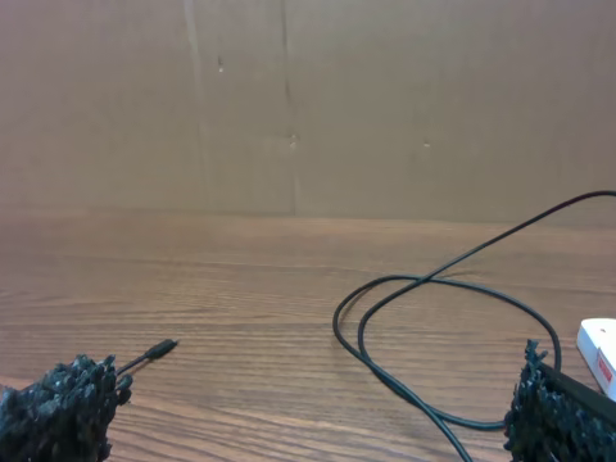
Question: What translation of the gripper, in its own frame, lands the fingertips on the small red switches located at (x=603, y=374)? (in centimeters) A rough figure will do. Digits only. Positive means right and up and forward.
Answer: [20, -14, 15]

